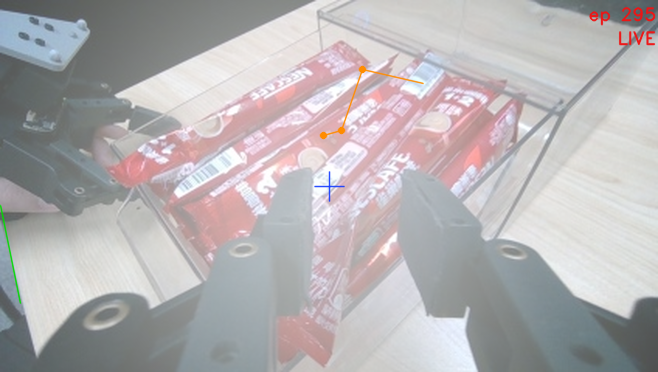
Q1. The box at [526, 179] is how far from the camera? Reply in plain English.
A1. It's 6.8 in away.

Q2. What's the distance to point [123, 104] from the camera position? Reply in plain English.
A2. Approximately 11.4 in.

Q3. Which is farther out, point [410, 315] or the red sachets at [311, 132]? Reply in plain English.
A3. Point [410, 315].

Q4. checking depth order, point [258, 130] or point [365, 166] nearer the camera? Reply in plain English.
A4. The nearer one is point [365, 166].

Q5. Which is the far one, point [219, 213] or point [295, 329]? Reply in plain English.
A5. Point [219, 213].

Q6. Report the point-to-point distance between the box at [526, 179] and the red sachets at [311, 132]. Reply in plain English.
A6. Looks like 4.5 in.

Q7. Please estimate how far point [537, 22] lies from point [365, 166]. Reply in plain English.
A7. The distance is about 10.8 in.

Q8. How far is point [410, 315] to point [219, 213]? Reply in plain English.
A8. The distance is about 5.2 in.

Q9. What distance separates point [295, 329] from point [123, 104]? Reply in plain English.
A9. Around 11.1 in.

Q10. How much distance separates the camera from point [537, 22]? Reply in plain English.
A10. Somewhere near 11.8 in.

